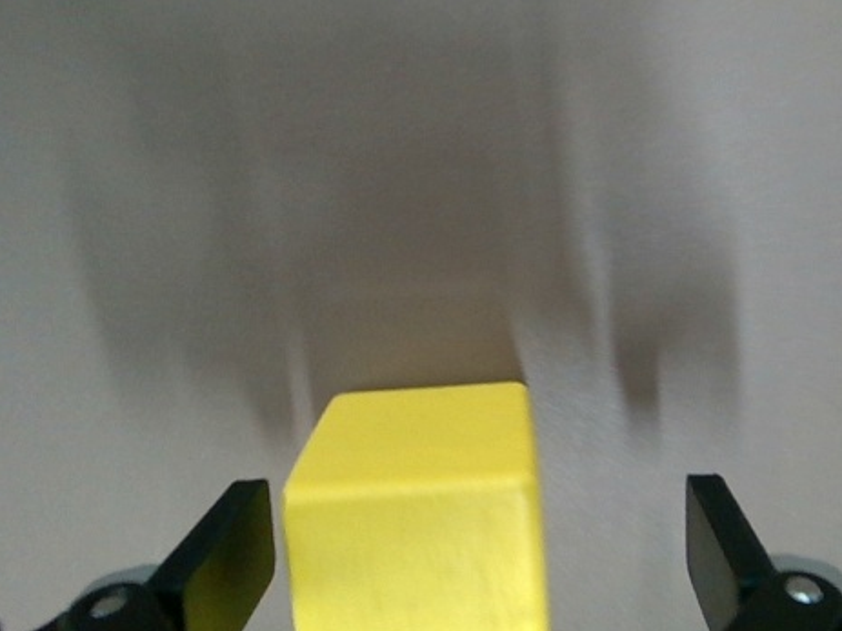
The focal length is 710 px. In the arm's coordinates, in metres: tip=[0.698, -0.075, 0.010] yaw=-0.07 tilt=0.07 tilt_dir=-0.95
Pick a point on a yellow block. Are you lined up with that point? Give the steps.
Yellow block: at (417, 524)
Where the gripper would land: (480, 489)
Error right in the picture ≈ -0.010 m
Error up in the picture ≈ 0.017 m, ignoring height (the point only appears below the landing spot because of the viewpoint)
Picture right, in the arm's axes = (cos(yaw), sin(yaw)) = (cos(-0.07), sin(-0.07)) = (0.998, -0.070)
Picture up, in the arm's axes = (-sin(yaw), cos(yaw)) = (0.070, 0.998)
Move = error right × picture right + error up × picture up = -0.010 × (0.998, -0.070) + 0.017 × (0.070, 0.998) = (-0.009, 0.018) m
New position = tip + move = (0.698, -0.075) + (-0.009, 0.018) = (0.689, -0.057) m
Length of the move = √((-0.009)² + 0.018²) = 0.02012 m
Lined up (within 0.02 m)? 0.02012 ≥ 0.02, so no
